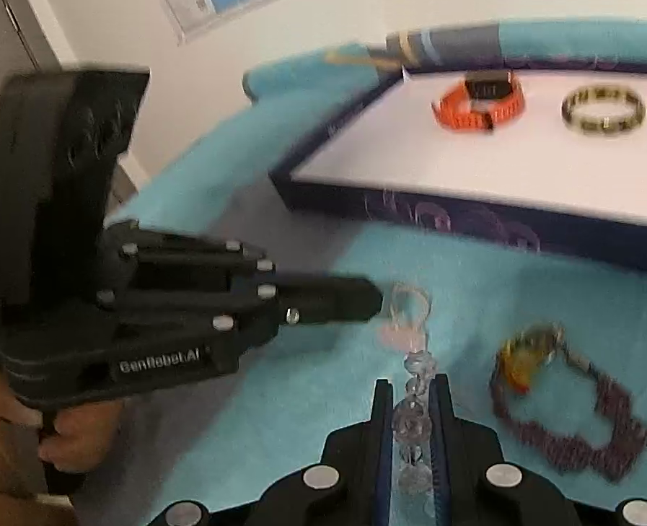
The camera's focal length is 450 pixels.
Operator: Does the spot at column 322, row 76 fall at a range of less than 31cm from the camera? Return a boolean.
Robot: False
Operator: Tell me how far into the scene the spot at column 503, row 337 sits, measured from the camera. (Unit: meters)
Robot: Depth: 0.174m.
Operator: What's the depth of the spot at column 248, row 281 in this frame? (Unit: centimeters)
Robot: Looks like 18.3cm.
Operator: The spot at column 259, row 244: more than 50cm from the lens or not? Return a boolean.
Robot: False
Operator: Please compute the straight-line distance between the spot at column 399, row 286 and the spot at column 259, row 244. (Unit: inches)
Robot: It comes to 5.1in.
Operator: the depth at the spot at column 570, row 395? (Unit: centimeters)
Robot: I'd estimate 14.1cm.
